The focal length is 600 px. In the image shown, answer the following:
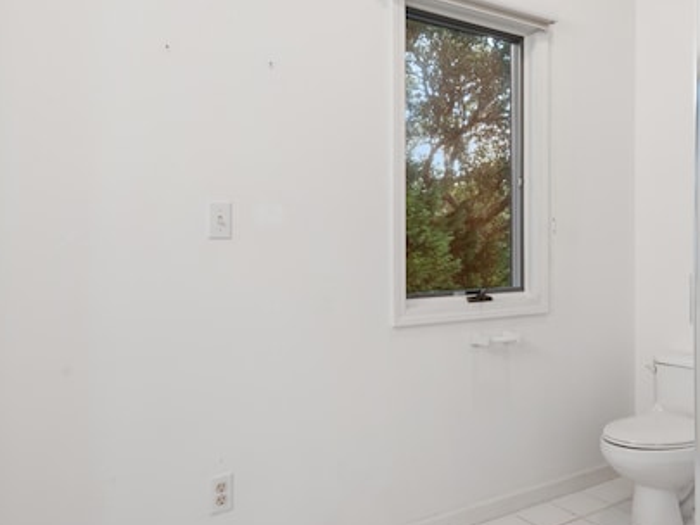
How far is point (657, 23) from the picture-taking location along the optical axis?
2.64 meters

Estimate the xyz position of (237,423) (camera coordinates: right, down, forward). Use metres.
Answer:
(-0.33, 0.49, 1.85)

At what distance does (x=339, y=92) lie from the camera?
78.8 inches

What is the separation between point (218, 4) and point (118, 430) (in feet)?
4.06

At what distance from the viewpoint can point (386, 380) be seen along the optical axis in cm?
210

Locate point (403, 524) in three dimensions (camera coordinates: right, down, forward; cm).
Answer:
(20, 94, 213)

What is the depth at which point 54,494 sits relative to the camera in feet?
5.38

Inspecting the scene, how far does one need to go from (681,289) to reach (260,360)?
1875 mm

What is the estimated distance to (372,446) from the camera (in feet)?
6.77

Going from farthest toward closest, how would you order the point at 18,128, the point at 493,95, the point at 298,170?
1. the point at 493,95
2. the point at 298,170
3. the point at 18,128

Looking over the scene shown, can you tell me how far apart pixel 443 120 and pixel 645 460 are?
1468 mm

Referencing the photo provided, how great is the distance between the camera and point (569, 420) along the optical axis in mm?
2548

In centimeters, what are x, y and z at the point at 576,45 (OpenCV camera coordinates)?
(99, -95, 254)

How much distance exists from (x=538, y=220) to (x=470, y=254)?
0.34 meters

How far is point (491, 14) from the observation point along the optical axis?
2268mm

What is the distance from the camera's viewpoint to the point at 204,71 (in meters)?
1.79

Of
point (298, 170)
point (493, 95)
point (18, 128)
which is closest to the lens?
point (18, 128)

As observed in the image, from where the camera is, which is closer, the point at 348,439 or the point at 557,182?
the point at 348,439

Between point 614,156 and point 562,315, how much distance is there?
0.81m

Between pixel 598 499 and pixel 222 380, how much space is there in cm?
170

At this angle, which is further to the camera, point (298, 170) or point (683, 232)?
point (683, 232)

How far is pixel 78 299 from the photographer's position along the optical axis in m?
1.66
